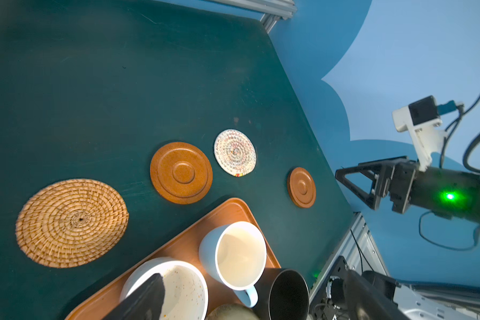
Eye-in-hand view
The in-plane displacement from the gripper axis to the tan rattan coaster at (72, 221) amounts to 23.3 cm left and 6.6 cm down.
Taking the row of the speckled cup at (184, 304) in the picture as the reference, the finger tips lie above it.
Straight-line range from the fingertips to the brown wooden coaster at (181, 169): 27.3 cm.
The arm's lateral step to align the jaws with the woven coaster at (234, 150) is 3.8 cm left.
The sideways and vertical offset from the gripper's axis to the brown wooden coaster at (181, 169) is 12.8 cm left and 5.1 cm down.
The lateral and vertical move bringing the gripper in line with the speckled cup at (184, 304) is 9.6 cm left and 18.1 cm down.
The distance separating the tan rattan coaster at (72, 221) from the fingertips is 27.3 cm.
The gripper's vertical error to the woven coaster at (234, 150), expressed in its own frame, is 4.9 cm down.
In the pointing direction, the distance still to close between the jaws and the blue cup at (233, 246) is 16.7 cm.
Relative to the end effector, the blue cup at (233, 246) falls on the left.
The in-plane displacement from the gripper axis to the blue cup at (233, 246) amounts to 3.3 cm left and 15.7 cm down.
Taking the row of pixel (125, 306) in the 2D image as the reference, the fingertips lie above it.
